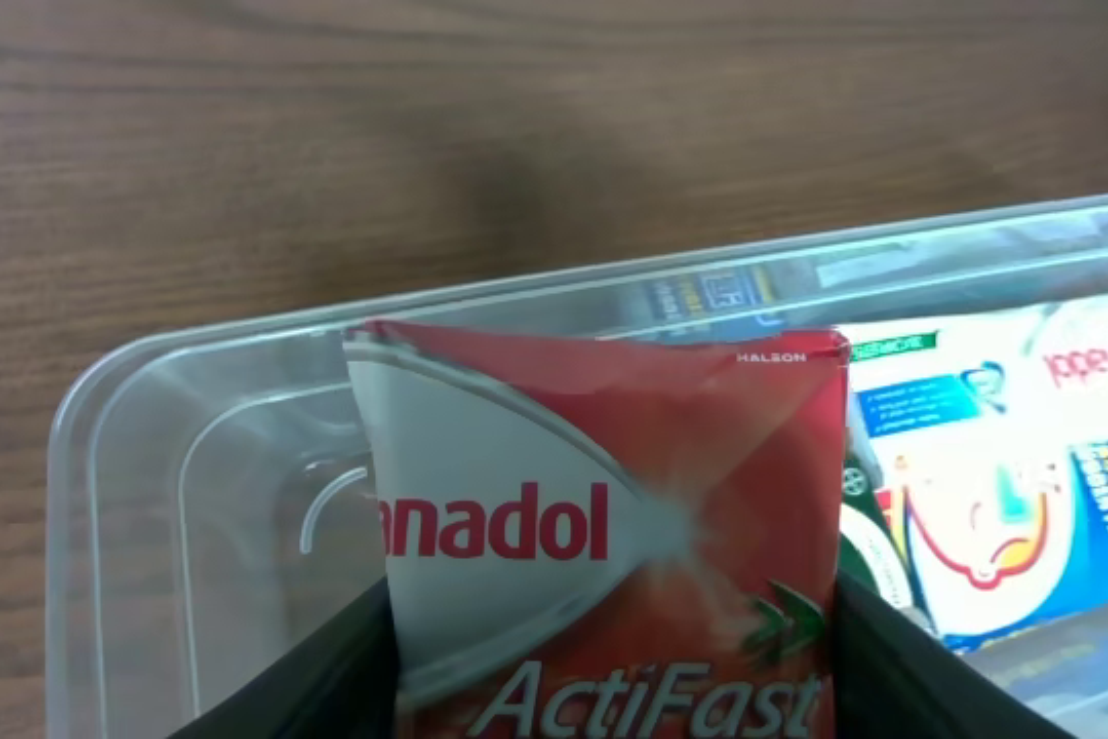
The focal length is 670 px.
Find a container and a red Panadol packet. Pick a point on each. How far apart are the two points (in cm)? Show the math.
Container: pixel (214, 551), depth ≈ 20.4 cm
Red Panadol packet: pixel (610, 471), depth ≈ 7.6 cm
Offset across the image ≈ 12.8 cm
Depth offset = 20.4 - 7.6 = 12.8 cm
Distance = sqrt(offset across the image^2 + depth offset^2) = sqrt(12.8^2 + 12.8^2) = 18.1 cm
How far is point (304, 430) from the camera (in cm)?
21.9
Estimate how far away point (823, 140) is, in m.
0.299
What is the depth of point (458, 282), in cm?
24.5
